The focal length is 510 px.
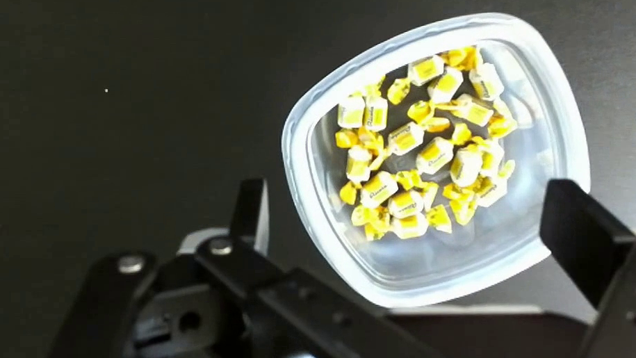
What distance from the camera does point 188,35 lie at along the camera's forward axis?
32.9 cm

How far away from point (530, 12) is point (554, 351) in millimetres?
300

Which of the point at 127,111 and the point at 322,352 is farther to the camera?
the point at 127,111

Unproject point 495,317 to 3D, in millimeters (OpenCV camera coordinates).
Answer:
(34, 26, 98)

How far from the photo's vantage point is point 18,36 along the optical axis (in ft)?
1.068

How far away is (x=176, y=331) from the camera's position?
0.116m

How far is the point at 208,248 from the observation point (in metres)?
0.115

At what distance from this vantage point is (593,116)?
14.26 inches

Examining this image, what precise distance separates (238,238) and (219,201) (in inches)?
9.84

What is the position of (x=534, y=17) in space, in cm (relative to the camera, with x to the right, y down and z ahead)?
(14.4, -10.8, 33.6)

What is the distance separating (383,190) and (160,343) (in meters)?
0.252

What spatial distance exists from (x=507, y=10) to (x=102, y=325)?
32.2 centimetres

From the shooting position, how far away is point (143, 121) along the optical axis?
347mm

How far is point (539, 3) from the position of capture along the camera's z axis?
0.333 metres

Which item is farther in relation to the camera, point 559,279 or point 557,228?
point 559,279

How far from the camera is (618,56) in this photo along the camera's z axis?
34.8cm

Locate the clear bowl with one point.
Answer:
(304, 180)

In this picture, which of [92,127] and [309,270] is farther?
[309,270]
